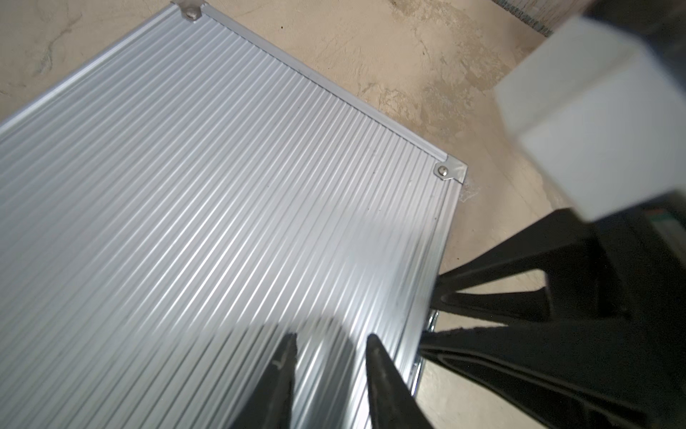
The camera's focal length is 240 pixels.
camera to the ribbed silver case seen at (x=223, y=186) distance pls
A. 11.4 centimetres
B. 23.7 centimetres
A
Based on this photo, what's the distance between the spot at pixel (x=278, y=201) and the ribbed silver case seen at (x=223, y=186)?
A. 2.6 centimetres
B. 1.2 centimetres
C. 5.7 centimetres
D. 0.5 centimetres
A
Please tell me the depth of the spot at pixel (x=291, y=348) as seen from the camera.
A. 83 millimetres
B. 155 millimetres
A
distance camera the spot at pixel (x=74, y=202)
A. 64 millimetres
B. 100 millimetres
B
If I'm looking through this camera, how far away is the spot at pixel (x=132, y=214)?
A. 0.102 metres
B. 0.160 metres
A
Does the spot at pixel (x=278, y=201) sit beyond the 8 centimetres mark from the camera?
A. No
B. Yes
B
